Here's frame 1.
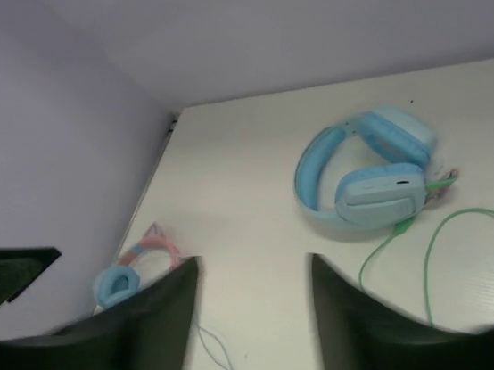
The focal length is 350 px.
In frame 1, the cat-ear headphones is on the right.
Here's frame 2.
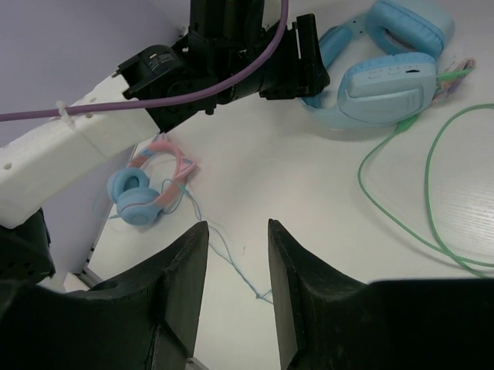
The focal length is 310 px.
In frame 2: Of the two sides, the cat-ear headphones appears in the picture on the left.
